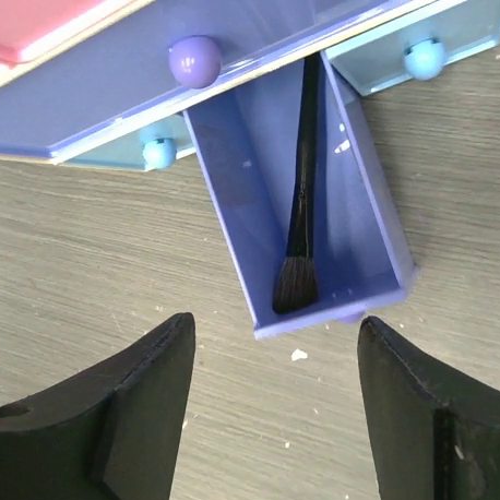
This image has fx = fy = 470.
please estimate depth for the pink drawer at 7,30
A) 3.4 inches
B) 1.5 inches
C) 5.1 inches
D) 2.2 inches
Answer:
C) 5.1 inches
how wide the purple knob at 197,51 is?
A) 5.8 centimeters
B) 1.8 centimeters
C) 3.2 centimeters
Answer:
B) 1.8 centimeters
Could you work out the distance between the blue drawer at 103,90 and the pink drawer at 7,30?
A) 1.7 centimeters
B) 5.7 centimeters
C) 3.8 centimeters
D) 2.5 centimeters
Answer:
B) 5.7 centimeters
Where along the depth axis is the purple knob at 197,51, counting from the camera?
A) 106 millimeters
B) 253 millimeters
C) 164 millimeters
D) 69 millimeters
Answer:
C) 164 millimeters
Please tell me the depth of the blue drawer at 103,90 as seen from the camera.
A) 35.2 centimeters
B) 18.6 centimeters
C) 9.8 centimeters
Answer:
B) 18.6 centimeters
